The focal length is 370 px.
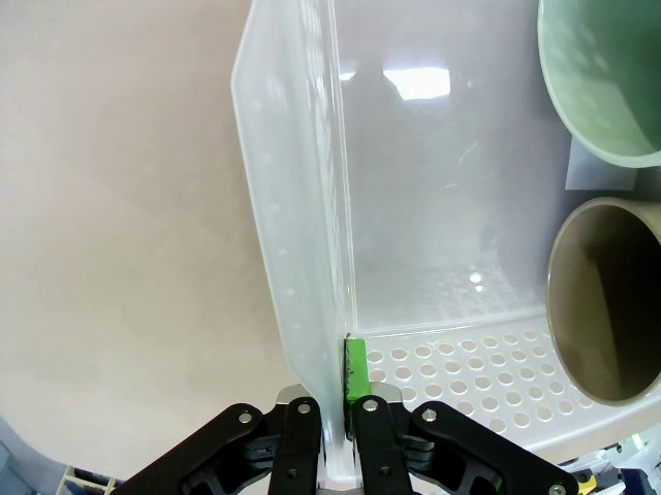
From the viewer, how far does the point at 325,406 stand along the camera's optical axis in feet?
0.328

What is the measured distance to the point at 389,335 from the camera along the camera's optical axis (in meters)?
0.200

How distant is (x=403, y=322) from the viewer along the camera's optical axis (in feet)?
0.642

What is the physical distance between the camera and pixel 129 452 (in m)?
0.271

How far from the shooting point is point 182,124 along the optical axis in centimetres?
14.0

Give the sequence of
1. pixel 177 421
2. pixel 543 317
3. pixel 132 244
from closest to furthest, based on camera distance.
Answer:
pixel 132 244, pixel 543 317, pixel 177 421

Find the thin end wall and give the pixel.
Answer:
[300, 259]

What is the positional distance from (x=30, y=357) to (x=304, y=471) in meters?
0.272

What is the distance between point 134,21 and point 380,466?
0.573 feet

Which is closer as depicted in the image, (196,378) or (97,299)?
(97,299)

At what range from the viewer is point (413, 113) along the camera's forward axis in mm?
146

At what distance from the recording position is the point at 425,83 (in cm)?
13.9

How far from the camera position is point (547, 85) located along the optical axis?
13.0cm

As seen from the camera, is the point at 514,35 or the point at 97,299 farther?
the point at 97,299

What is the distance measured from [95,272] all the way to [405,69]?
0.184 m

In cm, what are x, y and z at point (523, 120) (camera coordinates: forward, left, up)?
(14.6, -8.7, 6.0)

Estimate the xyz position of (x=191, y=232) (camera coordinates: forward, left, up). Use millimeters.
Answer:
(165, 64, 9)

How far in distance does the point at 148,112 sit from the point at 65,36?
6.0 cm
